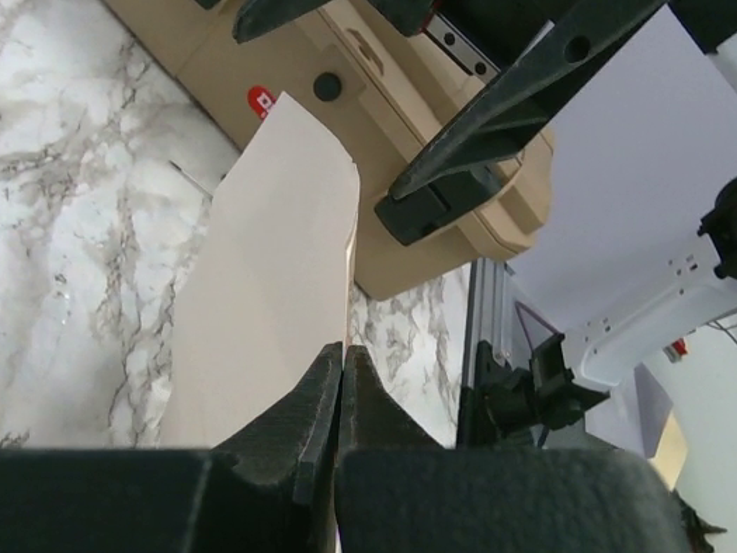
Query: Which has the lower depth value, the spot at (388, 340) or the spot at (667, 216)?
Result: spot at (388, 340)
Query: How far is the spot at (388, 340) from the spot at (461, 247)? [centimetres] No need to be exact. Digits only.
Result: 15
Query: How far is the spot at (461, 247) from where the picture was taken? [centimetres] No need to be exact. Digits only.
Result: 51
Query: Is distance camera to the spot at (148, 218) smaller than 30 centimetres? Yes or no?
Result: No.
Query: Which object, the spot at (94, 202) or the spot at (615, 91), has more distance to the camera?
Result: spot at (615, 91)
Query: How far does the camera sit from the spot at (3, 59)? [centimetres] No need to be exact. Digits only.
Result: 40
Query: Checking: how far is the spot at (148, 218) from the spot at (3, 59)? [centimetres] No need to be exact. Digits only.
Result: 15
